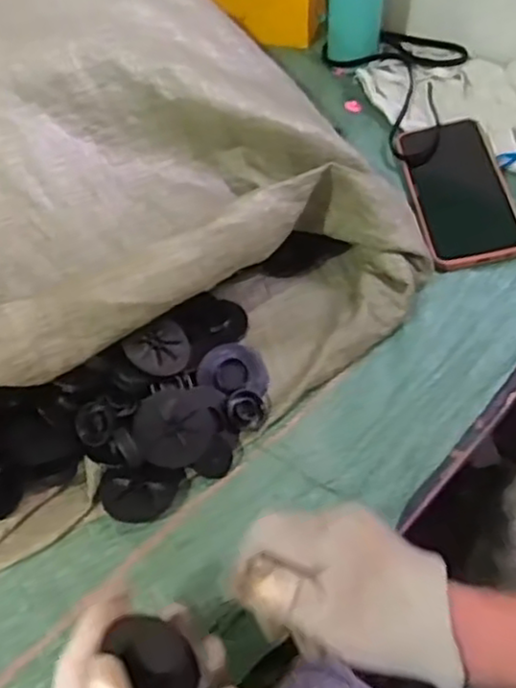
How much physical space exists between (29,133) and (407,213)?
0.301 m

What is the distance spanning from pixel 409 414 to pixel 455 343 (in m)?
0.076

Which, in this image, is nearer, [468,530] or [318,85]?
[318,85]

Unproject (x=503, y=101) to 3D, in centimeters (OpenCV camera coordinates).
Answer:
(23.9, -23.9, 67.0)

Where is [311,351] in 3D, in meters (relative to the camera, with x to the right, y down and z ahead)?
(0.038, 0.004, 0.511)

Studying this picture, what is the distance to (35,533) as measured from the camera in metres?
0.457

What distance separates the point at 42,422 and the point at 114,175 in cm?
20.6

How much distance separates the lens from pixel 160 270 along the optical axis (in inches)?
18.08

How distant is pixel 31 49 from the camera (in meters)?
0.501

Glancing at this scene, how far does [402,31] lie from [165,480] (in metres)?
0.580

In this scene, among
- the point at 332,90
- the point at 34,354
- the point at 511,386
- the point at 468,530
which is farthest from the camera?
the point at 468,530

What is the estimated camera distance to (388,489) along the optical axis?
1.542ft

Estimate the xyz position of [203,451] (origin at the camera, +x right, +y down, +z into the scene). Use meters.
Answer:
(-0.037, 0.069, 0.466)

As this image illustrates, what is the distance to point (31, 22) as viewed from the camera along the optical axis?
19.90 inches

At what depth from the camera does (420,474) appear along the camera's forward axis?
475 mm

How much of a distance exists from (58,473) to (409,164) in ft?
1.331

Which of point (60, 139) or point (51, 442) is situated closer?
point (51, 442)

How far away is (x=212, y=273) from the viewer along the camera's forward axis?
486 mm

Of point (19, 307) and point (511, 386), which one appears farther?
point (511, 386)

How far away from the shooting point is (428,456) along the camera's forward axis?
0.481 meters

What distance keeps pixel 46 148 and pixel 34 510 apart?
27.1 centimetres

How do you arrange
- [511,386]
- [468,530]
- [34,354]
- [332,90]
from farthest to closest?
[468,530]
[332,90]
[511,386]
[34,354]

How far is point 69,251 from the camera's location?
1.706ft
